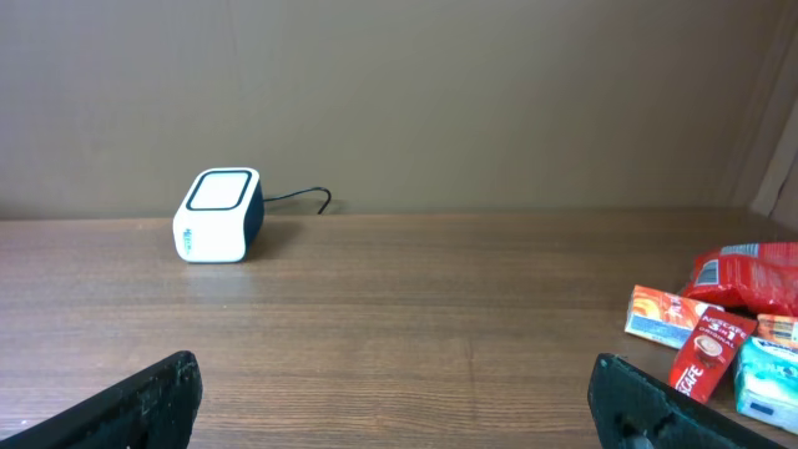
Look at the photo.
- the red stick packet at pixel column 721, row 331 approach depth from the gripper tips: 19 cm
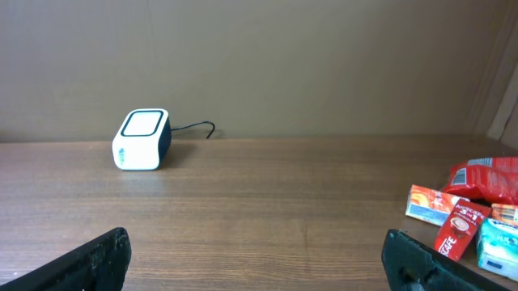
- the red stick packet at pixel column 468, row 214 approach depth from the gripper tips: 19 cm
